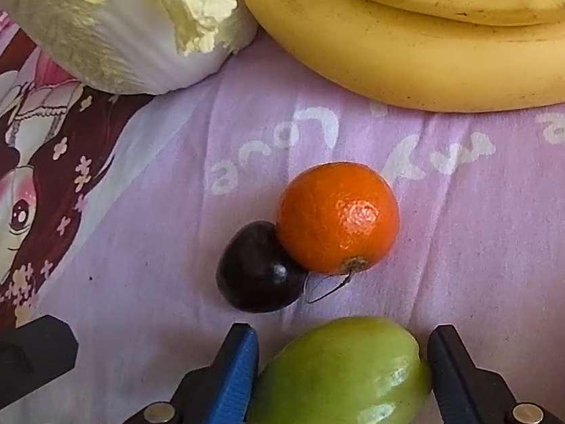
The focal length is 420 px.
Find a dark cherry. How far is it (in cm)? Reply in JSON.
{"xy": [261, 276], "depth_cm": 12.7}
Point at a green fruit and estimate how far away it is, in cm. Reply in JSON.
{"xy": [348, 384], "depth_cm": 10.0}
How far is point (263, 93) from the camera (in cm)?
16.8
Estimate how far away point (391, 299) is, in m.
0.132
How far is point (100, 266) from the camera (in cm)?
16.6
